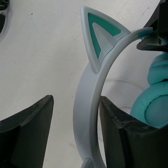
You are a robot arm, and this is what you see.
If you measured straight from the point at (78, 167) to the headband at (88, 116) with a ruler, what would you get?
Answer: 32.6 cm
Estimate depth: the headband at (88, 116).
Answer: 12.5 cm
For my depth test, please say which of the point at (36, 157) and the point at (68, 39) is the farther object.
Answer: the point at (68, 39)
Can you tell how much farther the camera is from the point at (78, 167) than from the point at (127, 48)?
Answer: 5.9 cm
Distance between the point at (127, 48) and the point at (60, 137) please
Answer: 26.7 cm
